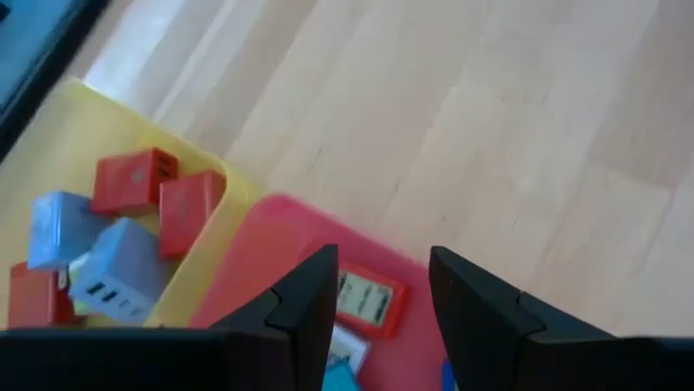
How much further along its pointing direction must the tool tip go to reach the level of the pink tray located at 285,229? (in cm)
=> 10.1 centimeters.
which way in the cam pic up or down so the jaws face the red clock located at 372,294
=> Down.
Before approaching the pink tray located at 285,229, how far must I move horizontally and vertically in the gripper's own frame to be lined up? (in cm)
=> 5.0 centimeters left, 3.6 centimeters down.
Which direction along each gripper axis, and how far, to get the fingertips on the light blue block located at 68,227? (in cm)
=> 21.3 centimeters left, 4.9 centimeters down, 13.1 centimeters forward.
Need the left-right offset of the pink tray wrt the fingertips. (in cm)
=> 5.0 centimeters left.
